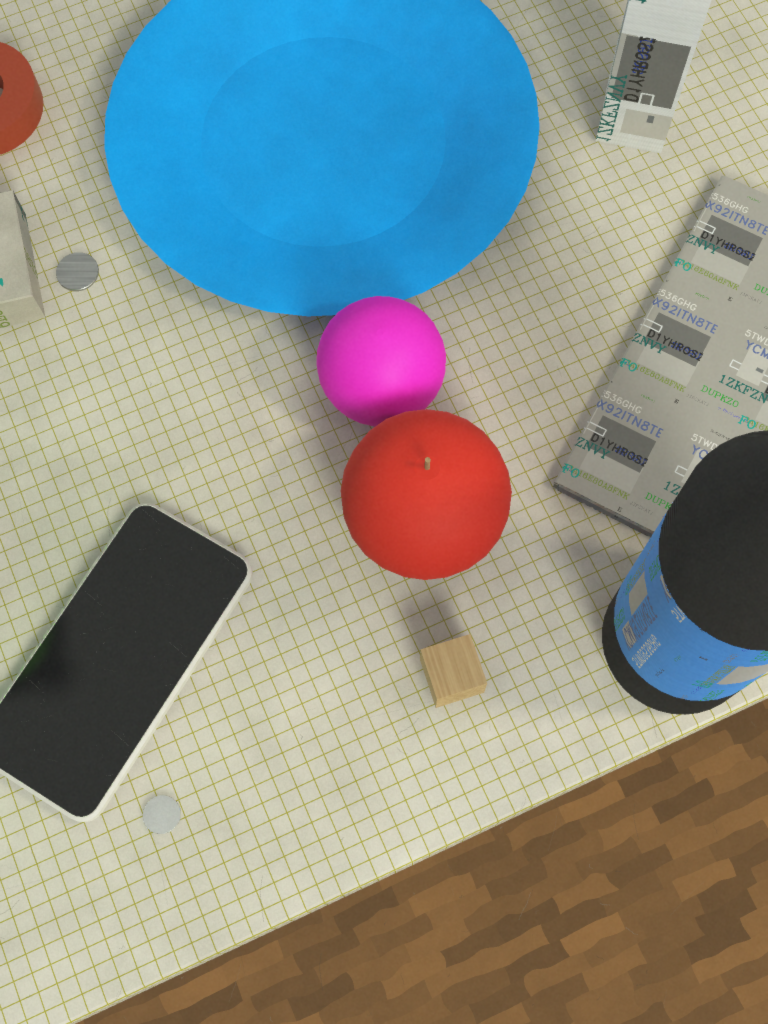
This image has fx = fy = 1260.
(1) Which is the more distant of the coin seen at x=161, y=814 and the plate seen at x=321, y=145?
Solution: The plate.
(2) Assess if the ball seen at x=380, y=359 is at a larger distance from the camera than the surface at x=714, y=760. Reply YES or NO.
Solution: NO.
(3) Could you estimate how far the surface at x=248, y=5 is from the camera?
Solution: 74.3 centimetres.
(4) Could you estimate how far the surface at x=413, y=267 is from the camera?
Solution: 68.4 centimetres.
(5) Give me the range from the camera to the surface at x=83, y=497.
Solution: 66.1 centimetres.
(6) What distance separates the surface at x=138, y=648 from the camera?
Solution: 62.7 centimetres.
